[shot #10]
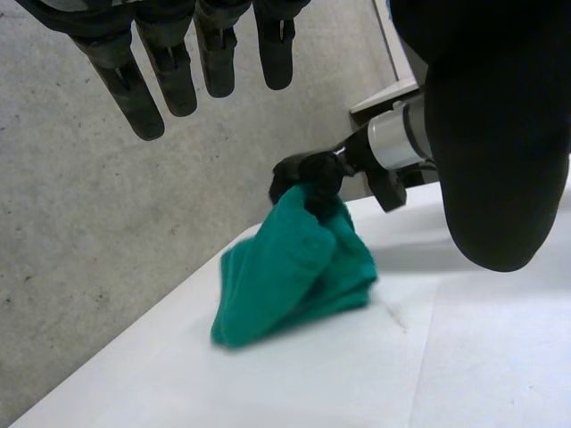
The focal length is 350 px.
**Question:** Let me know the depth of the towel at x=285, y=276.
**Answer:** about 39 cm

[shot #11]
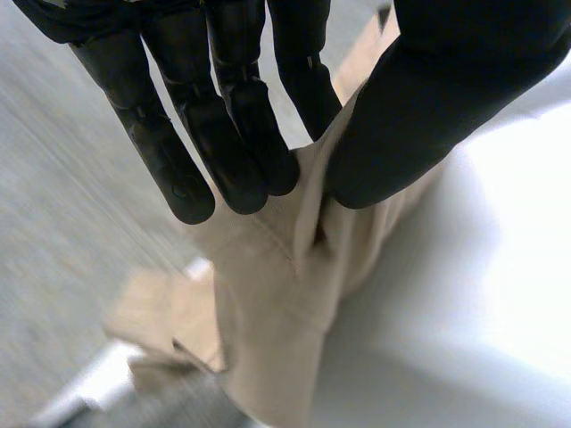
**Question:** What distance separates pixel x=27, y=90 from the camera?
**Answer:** about 53 cm

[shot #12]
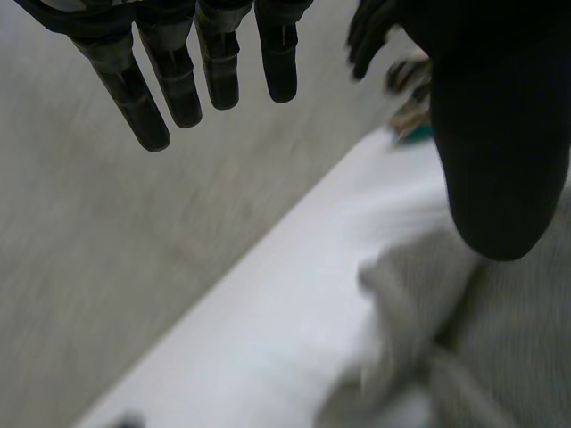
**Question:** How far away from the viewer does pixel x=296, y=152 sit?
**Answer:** about 87 cm

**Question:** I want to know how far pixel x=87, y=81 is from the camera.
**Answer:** about 63 cm

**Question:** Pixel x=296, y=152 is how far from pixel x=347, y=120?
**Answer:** about 21 cm

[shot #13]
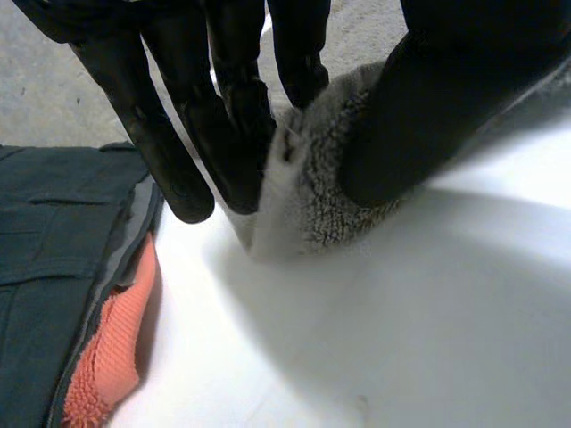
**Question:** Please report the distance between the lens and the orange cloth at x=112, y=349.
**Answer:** about 15 cm

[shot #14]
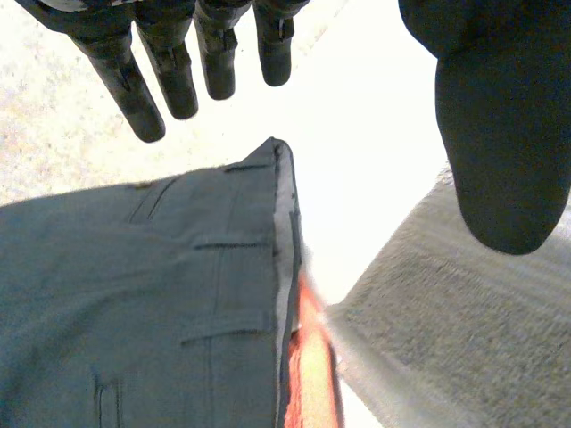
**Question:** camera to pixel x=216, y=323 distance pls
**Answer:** about 20 cm

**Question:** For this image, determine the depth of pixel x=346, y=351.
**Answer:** about 18 cm

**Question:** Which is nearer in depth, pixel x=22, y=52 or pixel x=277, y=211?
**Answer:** pixel x=277, y=211

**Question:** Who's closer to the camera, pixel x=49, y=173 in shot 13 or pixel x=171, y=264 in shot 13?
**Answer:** pixel x=171, y=264 in shot 13

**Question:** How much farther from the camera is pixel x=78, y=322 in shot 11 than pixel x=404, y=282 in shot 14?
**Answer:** 36 cm

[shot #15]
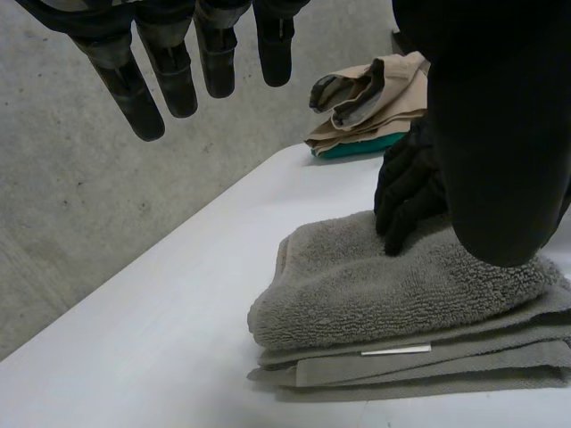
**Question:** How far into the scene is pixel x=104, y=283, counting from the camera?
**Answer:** about 62 cm

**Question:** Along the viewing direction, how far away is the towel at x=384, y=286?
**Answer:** about 25 cm

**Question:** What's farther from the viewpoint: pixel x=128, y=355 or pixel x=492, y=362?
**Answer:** pixel x=128, y=355

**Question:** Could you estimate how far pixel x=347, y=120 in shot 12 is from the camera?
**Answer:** about 98 cm

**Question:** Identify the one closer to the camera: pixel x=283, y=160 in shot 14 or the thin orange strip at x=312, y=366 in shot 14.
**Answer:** the thin orange strip at x=312, y=366 in shot 14

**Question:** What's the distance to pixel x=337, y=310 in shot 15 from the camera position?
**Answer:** about 25 cm

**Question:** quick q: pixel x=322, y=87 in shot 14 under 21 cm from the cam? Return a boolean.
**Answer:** false

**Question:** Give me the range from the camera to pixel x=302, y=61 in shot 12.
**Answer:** about 91 cm

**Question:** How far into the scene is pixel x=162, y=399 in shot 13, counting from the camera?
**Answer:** about 14 cm

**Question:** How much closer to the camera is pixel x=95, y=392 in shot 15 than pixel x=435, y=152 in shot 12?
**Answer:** 24 cm

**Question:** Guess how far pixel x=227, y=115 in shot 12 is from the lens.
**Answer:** about 77 cm

